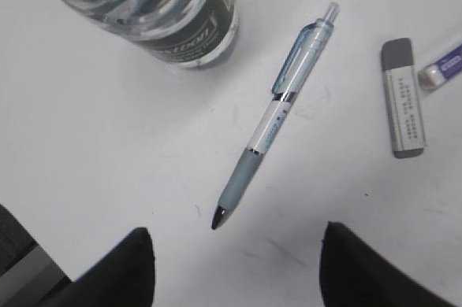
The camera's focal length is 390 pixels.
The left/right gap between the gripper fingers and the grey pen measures 4.5 centimeters to the right.
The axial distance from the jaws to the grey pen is 13.1 centimeters.
